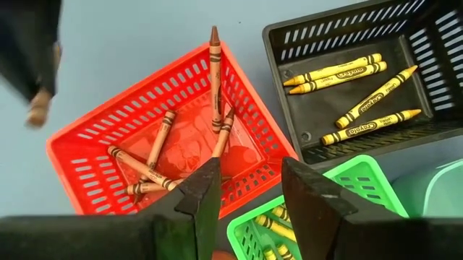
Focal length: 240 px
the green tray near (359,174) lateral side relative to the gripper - right
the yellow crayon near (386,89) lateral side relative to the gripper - right
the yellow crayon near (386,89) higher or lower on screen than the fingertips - higher
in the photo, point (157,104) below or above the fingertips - above
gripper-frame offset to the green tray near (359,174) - 8.6 cm to the right; 3.7 cm down; 5.5 cm forward
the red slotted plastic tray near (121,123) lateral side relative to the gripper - left
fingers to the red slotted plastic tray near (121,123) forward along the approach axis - 9.2 cm
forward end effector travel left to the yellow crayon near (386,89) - 11.3 cm
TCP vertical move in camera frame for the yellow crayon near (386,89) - up
